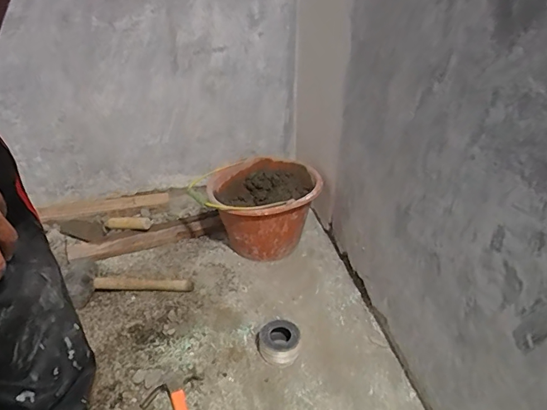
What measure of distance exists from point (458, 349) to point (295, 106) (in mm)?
815

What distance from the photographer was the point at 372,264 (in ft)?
3.010

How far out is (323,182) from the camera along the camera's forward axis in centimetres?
112.2

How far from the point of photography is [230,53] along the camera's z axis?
1204mm

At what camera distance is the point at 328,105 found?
105.6cm

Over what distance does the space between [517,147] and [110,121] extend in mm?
1113

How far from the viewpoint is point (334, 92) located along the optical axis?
101.6 cm

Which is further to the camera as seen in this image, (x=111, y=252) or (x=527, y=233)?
(x=111, y=252)

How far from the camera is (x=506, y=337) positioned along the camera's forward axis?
1.756 ft

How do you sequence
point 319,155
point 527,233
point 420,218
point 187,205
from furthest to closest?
point 187,205
point 319,155
point 420,218
point 527,233

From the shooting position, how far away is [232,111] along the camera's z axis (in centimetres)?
131.8

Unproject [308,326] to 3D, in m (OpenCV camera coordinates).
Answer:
(0.077, 0.274, 0.954)

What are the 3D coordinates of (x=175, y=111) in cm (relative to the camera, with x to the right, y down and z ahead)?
(-29.6, -28.4, 127.0)

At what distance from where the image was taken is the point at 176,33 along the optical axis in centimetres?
114.0

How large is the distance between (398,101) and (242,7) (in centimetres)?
61.3

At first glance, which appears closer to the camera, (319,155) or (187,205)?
(319,155)

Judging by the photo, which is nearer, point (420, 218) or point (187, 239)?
point (420, 218)

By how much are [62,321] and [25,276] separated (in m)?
0.103

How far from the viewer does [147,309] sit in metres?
0.959

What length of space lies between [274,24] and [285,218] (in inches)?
21.70

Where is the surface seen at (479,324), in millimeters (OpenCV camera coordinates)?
(280, 162, 582)

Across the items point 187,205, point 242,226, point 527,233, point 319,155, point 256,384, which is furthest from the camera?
point 187,205

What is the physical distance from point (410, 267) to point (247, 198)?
53.7cm
